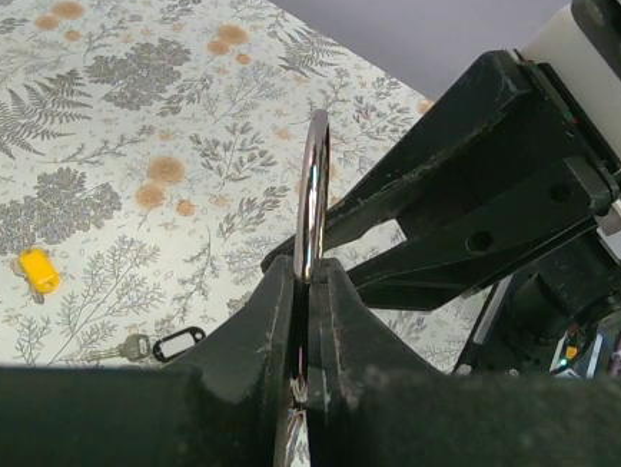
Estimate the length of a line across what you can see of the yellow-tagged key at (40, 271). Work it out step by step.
True size: about 4.2 cm
Opposite edges: (29, 251), (51, 290)
Size in the image = sqrt((51 - 29)^2 + (290 - 251)^2) = 45 px
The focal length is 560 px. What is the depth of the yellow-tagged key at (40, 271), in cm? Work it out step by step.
Distance from the camera = focal length * true size / size in the image = 560 * 4.2 / 45 = 52.3 cm
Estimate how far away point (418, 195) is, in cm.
22.8
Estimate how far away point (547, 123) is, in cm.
19.1
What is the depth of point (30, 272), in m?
0.494
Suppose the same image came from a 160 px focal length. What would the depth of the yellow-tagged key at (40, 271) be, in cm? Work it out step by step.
Distance from the camera = focal length * true size / size in the image = 160 * 4.2 / 45 = 14.9 cm
